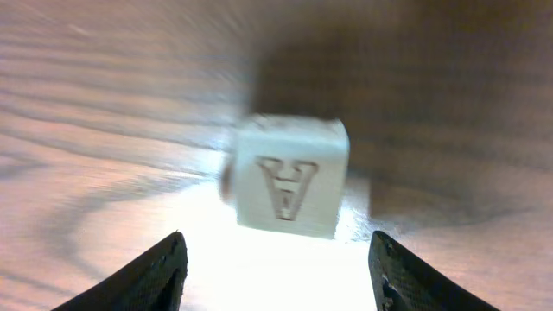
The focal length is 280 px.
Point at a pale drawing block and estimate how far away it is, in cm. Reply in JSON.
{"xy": [292, 148], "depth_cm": 7.2}
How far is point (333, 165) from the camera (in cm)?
7.1
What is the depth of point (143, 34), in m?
0.101
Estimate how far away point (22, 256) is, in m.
0.149
